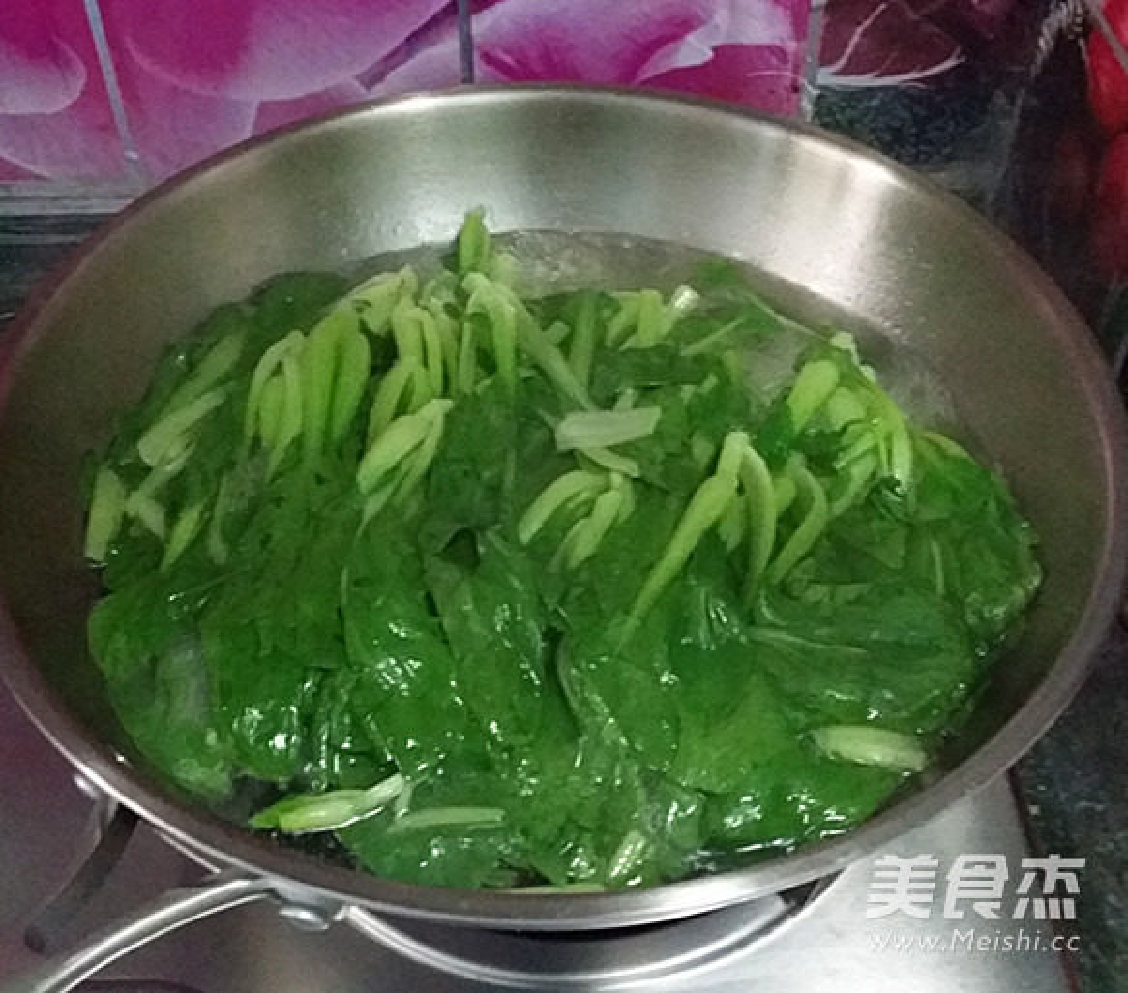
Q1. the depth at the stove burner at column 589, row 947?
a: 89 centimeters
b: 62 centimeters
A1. b

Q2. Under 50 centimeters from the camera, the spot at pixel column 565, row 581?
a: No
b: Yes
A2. a

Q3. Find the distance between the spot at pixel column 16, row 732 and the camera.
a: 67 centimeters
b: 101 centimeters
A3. a

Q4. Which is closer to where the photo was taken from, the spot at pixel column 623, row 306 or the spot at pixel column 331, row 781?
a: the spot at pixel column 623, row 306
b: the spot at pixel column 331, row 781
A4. b

